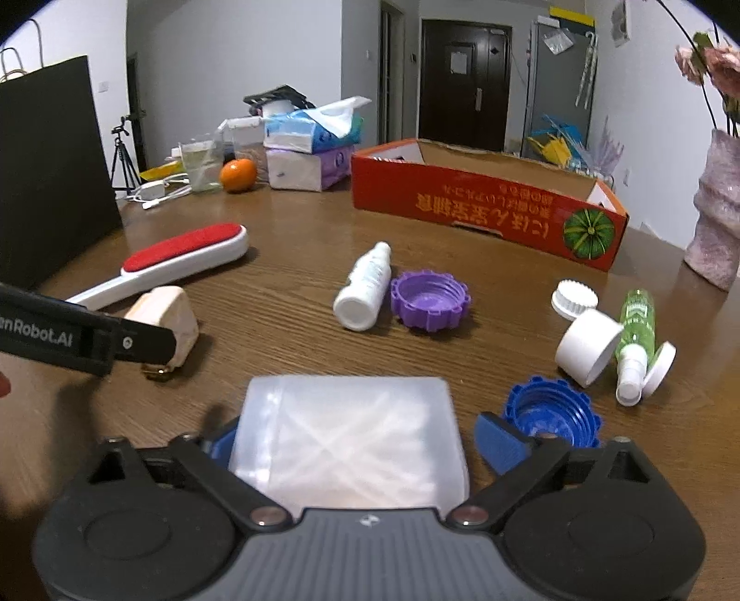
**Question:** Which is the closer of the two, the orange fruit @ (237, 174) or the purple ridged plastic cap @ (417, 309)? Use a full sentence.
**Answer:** Between the purple ridged plastic cap @ (417, 309) and the orange fruit @ (237, 174), the nearer to the camera turns out to be the purple ridged plastic cap.

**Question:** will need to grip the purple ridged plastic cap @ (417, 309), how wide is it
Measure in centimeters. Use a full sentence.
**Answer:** From the image, the width of the purple ridged plastic cap @ (417, 309) is estimated at 5 centimeters.

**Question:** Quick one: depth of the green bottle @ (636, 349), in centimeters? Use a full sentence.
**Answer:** The green bottle @ (636, 349) sits 18 centimeters from the camera.

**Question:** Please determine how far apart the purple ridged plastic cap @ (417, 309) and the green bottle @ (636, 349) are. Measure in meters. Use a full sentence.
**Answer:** From the purple ridged plastic cap @ (417, 309) to the green bottle @ (636, 349) it is 0.15 meters.

